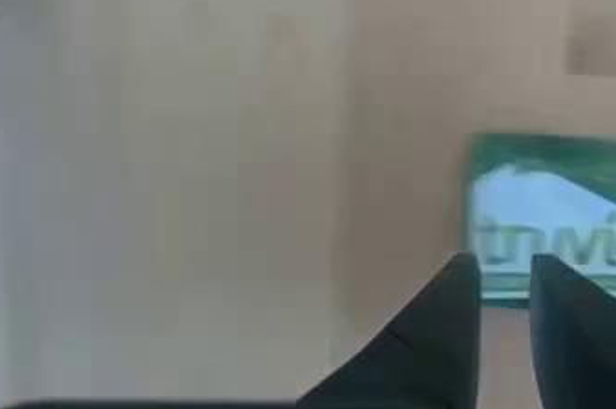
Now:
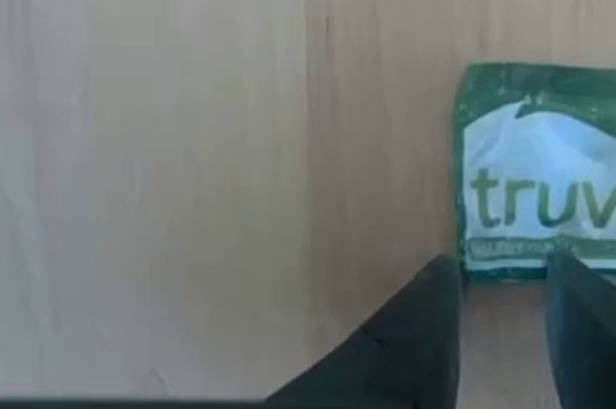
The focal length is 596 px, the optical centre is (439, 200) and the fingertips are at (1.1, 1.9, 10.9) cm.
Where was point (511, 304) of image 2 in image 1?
[508, 324]
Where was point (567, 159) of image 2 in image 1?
[555, 209]
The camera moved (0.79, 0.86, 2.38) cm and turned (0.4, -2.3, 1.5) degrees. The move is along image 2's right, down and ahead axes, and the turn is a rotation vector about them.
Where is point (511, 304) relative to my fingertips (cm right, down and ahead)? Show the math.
In image 1: (508, 324)
Lens distortion: small
With the camera's turn undone = (508, 324) rotated by (-0.4, 2.3, -1.5) degrees = (536, 327)
Parallax in x = 536 − 511 = 25 px
Pixels from centre = 536 − 439 = 97 px
Depth = (focal length × move right − pixels from centre × move ahead) ÷ parallax = (596 × 0.79 − 97 × 2.38) ÷ 25 = (470.84 − 230.86) ÷ 25 = 239.98 ÷ 25 = 9.6 cm
Right of the camera = (x − centre x) × depth ÷ focal length = (511 − 439) × 9.6 ÷ 596 = 1.2 cm
Down from the camera = (y − centre y) × depth ÷ focal length = (304 − 200) × 9.6 ÷ 596 = 1.7 cm
From the fingertips = (right, down, depth) − fingertips = (1.2, 1.7, 9.6) − (1.1, 1.9, 10.9) = (0.1, -0.2, -1.3) cm
Between the fingers? yes
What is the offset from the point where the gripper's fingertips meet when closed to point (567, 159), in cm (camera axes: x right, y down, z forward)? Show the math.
In image 1: (555, 209)
Lens distortion: small
With the camera's turn undone = (555, 209) rotated by (-0.4, 2.3, -1.5) degrees = (580, 210)
Parallax in y = 210 − 159 = 51 px
Pixels from centre = 210 − 200 = 10 px
Depth = (focal length × move down − pixels from centre × move ahead) ÷ parallax = (596 × 0.86 − 10 × 2.38) ÷ 51 = (512.56 − 23.8) ÷ 51 = 488.76 ÷ 51 = 9.6 cm
Right of the camera = (x − centre x) × depth ÷ focal length = (567 − 439) × 9.6 ÷ 596 = 2.1 cm
Down from the camera = (y − centre y) × depth ÷ focal length = (159 − 200) × 9.6 ÷ 596 = -0.7 cm
From the fingertips = (right, down, depth) − fingertips = (2.1, -0.7, 9.6) − (1.1, 1.9, 10.9) = (1.0, -2.6, -1.3) cm
Between the fingers? no
